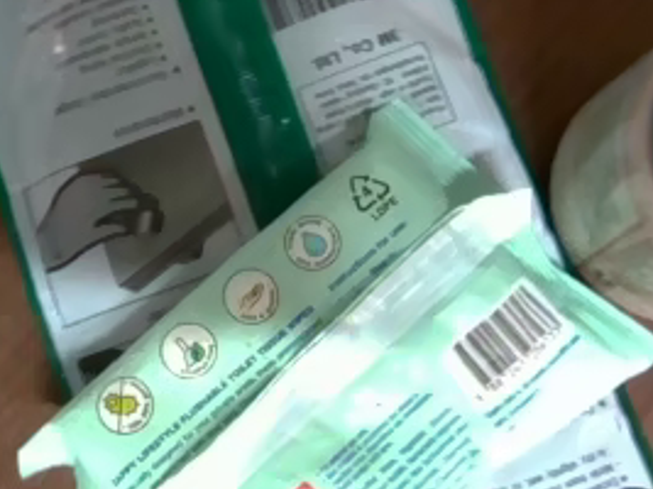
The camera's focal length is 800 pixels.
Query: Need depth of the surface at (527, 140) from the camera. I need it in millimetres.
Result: About 223 millimetres.
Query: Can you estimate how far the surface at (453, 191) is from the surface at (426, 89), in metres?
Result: About 0.030 metres.
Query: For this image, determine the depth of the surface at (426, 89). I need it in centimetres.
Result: About 20.9 centimetres.
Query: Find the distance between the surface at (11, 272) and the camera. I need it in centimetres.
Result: About 21.1 centimetres.
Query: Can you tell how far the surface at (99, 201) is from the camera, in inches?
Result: About 7.9 inches.
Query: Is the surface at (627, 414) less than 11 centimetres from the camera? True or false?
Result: False.
